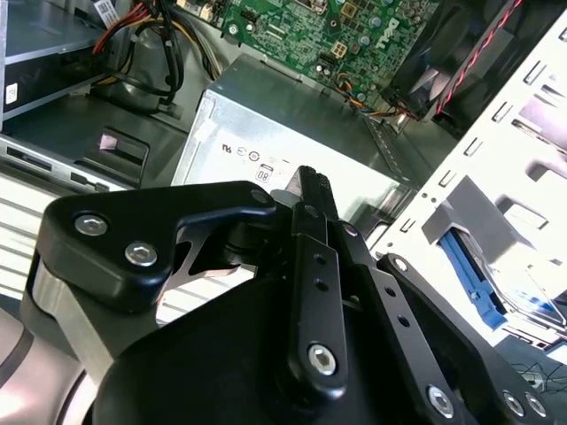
Checking: how far is the spot at (355,245) from my camera right now?
(A) 17.0 cm
(B) 7.7 cm
(C) 11.5 cm
=> C
Compared with the spot at (254,49), is the spot at (76,377) closer to the camera?
(A) No
(B) Yes
=> A
distance from the spot at (266,307) to the spot at (355,245)?
(A) 4.6 cm
(B) 20.7 cm
(C) 9.8 cm
=> A
For my depth test, please say which of the spot at (266,307) and the spot at (532,40) is the farther object.
(A) the spot at (266,307)
(B) the spot at (532,40)
=> B
Could you estimate how far the spot at (382,53) is from the camera?
(A) 14.5 cm
(B) 30.9 cm
=> B
What's the z-distance of the spot at (90,39) from the camera?
(A) 7.7 cm
(B) 27.9 cm
(C) 14.7 cm
=> B
